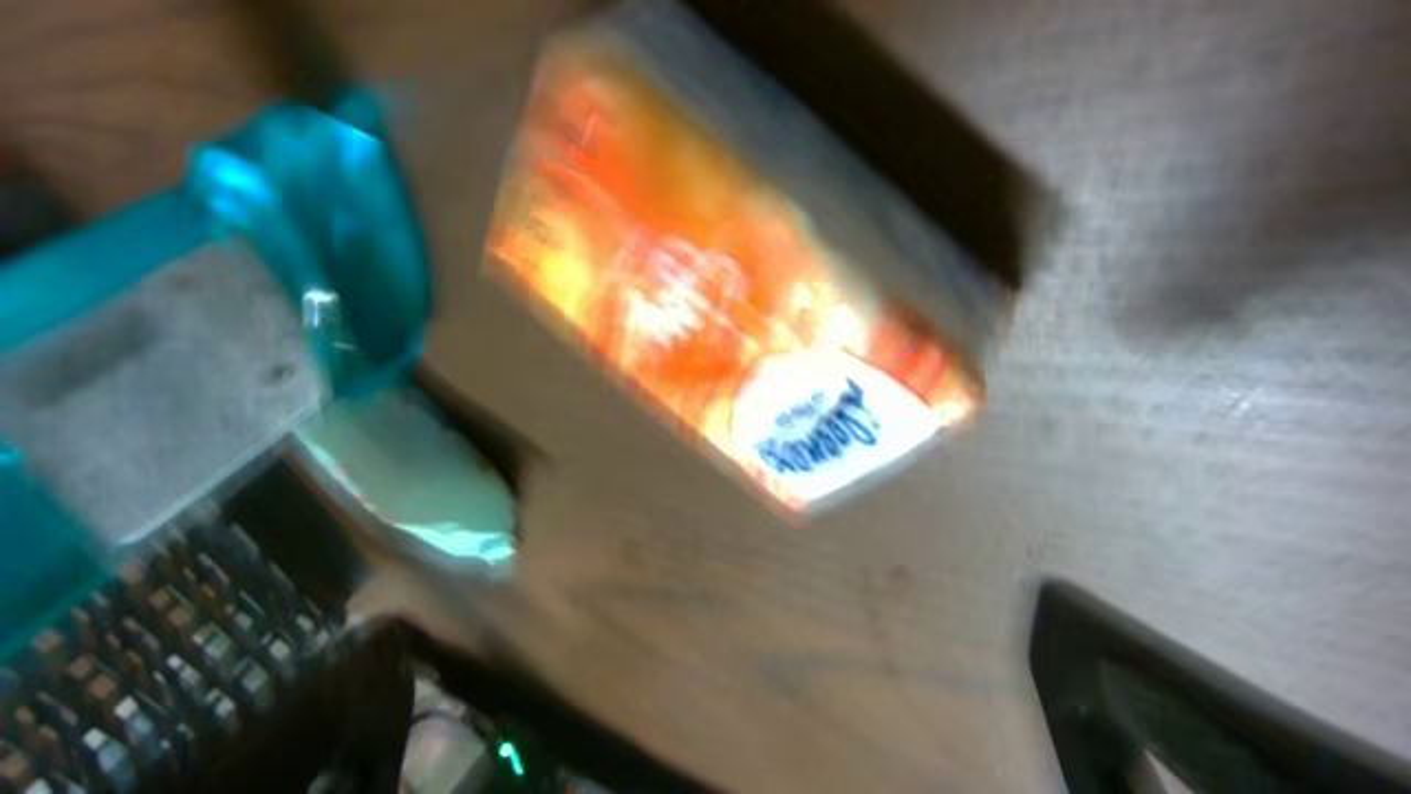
Taking its longest dimension, the orange foil packet measures about 7 centimeters.
